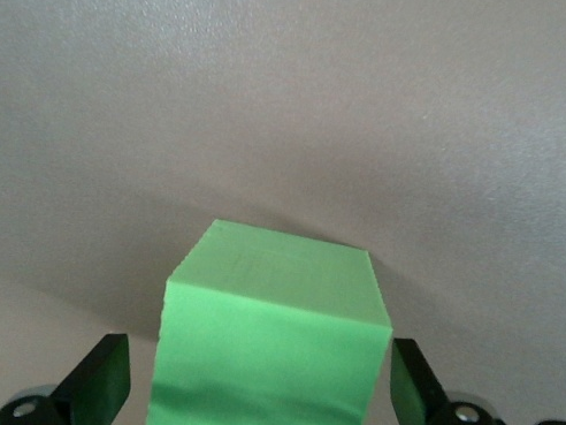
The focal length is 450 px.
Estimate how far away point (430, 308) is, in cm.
17.8
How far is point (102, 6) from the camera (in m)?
0.16
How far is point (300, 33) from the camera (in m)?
0.16
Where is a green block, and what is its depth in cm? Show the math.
Position in the image: (276, 331)
Edges: (160, 338), (378, 371)
Apparent size = √((378 − 160)² + (371 − 338)²) = 220 px
Actual size ≈ 5.9 cm
Depth = focal length × actual size / apparent size = 450 × 5.9 / 220 = 12.1 cm
